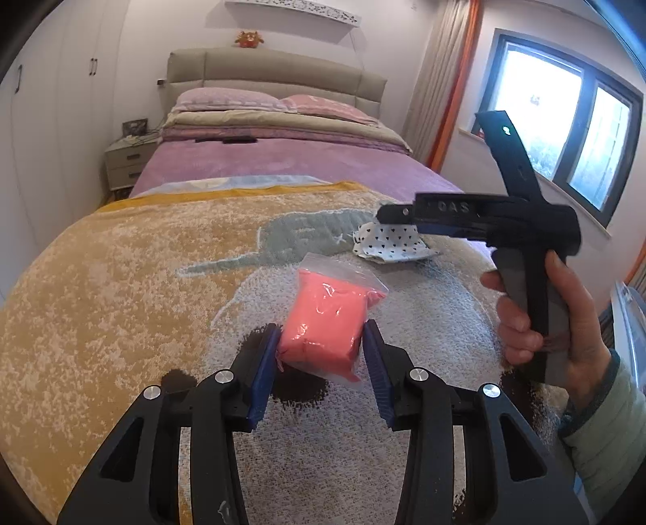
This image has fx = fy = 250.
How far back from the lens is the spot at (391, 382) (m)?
0.074 meters
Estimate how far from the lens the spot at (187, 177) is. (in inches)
27.9 inches
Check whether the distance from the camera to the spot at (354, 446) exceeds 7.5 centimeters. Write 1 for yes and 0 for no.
1
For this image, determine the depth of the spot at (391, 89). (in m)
2.020 meters
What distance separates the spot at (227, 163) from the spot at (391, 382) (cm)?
97.4 centimeters
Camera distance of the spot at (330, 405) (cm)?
12.4 centimeters
